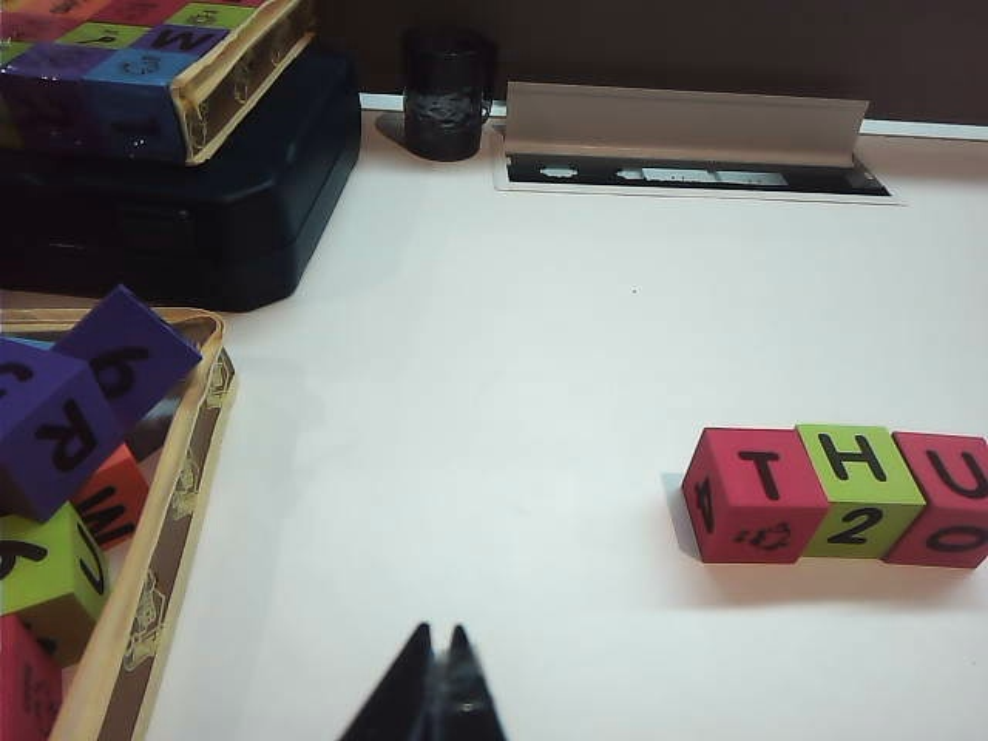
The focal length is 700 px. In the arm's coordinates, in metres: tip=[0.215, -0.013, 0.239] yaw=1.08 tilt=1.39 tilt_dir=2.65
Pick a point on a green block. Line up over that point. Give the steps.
Green block: at (872, 493)
Going straight down, the gripper lands: below the image
Gap right in the image ~ 0.193 m
Gap up in the image ~ 0.185 m
Image right, in the arm's axes = (cos(yaw), sin(yaw)) = (cos(1.08), sin(1.08)) = (0.471, 0.882)
Image up, in the arm's axes = (-sin(yaw), cos(yaw)) = (-0.882, 0.471)
Move = gap right * image right + gap up * image up = 0.193 * (0.471, 0.882) + 0.185 * (-0.882, 0.471) = (-0.072, 0.257) m
Target = tip + move = (0.215, -0.013) + (-0.072, 0.257) = (0.143, 0.244) m
Distance to move = sqrt((-0.072)**2 + 0.257**2) = 0.267 m
Lined up to begin with (within 0.02 m)? 0.267 >= 0.02, so no
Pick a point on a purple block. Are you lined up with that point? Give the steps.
Purple block: at (135, 354)
Going straight down, the gripper lands: below the image
Gap right in the image ~ -0.171 m
Gap up in the image ~ 0.219 m
Image right, in the arm's axes = (cos(yaw), sin(yaw)) = (cos(1.08), sin(1.08)) = (0.471, 0.882)
Image up, in the arm's axes = (-sin(yaw), cos(yaw)) = (-0.882, 0.471)
Move = gap right * image right + gap up * image up = -0.171 * (0.471, 0.882) + 0.219 * (-0.882, 0.471) = (-0.274, -0.048) m
Target = tip + move = (0.215, -0.013) + (-0.274, -0.048) = (-0.059, -0.061) m
Distance to move = sqrt((-0.274)**2 + (-0.048)**2) = 0.278 m
Lined up (within 0.02 m)? 0.278 >= 0.02, so no
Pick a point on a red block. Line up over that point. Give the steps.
Red block: at (757, 500)
Going straight down, the gripper lands: below the image
Gap right in the image ~ 0.133 m
Gap up in the image ~ 0.175 m
Image right, in the arm's axes = (cos(yaw), sin(yaw)) = (cos(1.08), sin(1.08)) = (0.471, 0.882)
Image up, in the arm's axes = (-sin(yaw), cos(yaw)) = (-0.882, 0.471)
Move = gap right * image right + gap up * image up = 0.133 * (0.471, 0.882) + 0.175 * (-0.882, 0.471) = (-0.092, 0.200) m
Target = tip + move = (0.215, -0.013) + (-0.092, 0.200) = (0.123, 0.187) m
Distance to move = sqrt((-0.092)**2 + 0.200**2) = 0.220 m
Lined up to begin with (within 0.02 m)? 0.220 >= 0.02, so no
